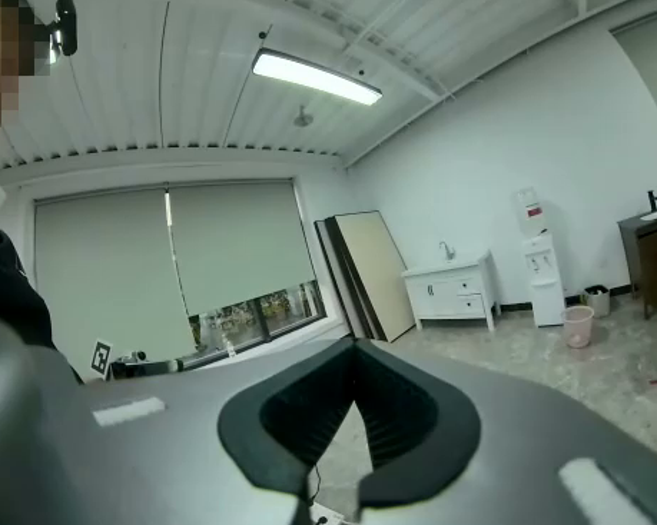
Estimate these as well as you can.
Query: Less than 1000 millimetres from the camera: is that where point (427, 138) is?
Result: No
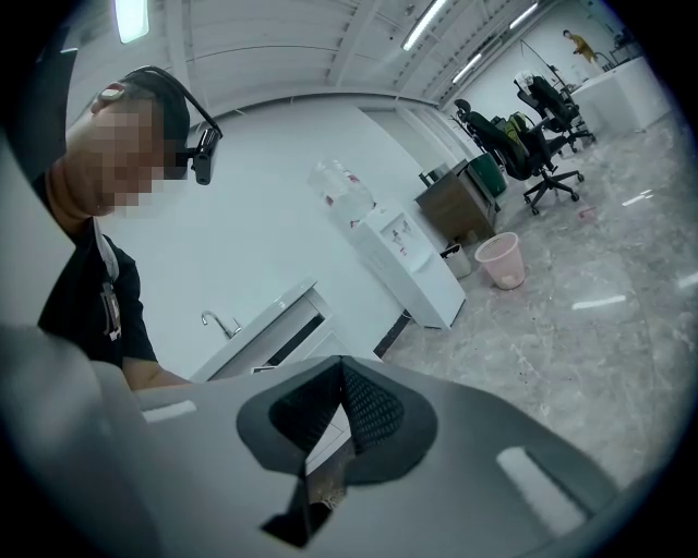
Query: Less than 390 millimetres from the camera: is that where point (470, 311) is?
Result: No
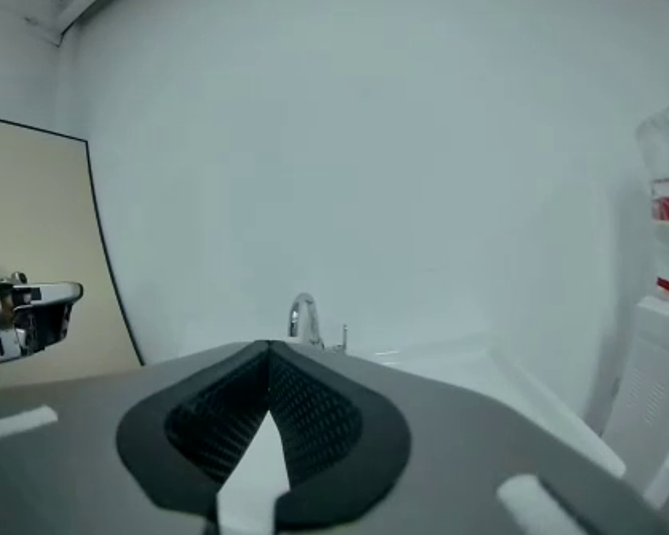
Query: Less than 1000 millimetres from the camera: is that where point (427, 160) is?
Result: Yes
